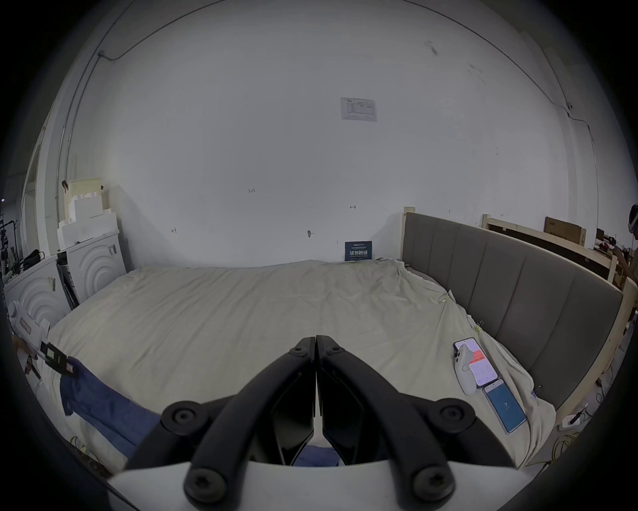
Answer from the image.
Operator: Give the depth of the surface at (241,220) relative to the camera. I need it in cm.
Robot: 110.7 cm
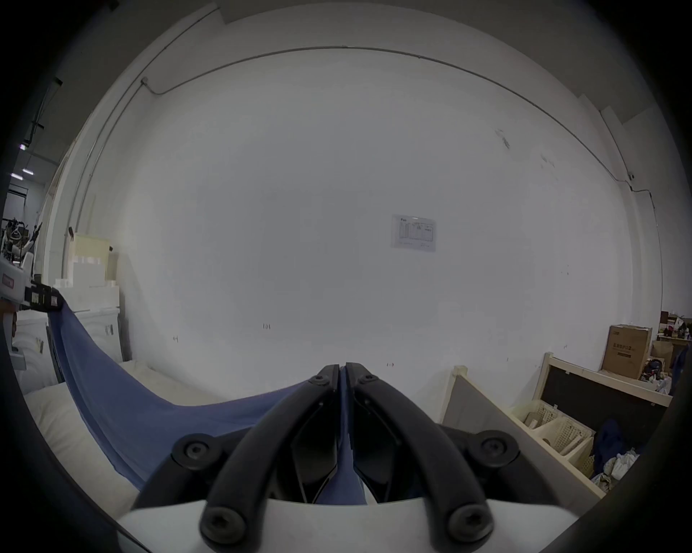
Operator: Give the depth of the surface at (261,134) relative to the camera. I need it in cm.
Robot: 97.2 cm
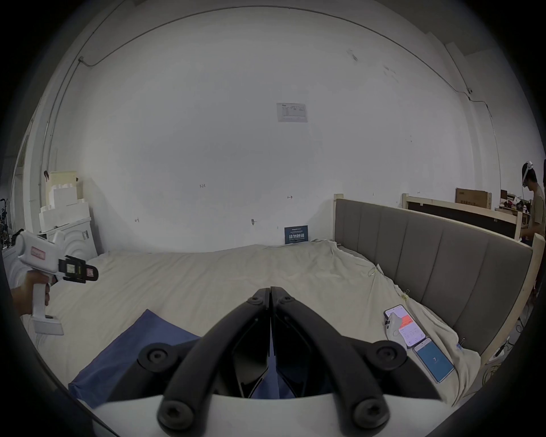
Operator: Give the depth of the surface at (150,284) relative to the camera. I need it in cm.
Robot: 59.7 cm
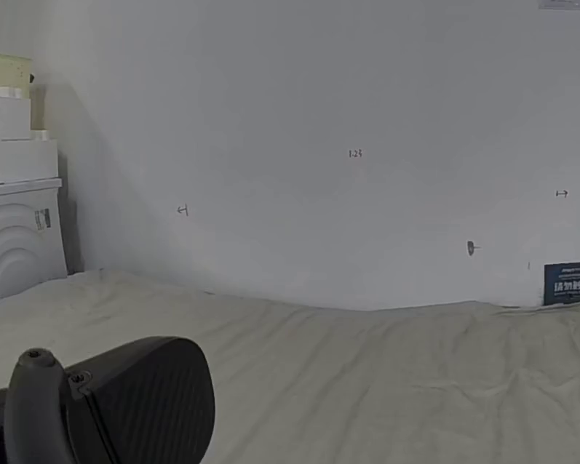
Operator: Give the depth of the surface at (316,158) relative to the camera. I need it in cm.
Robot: 126.3 cm
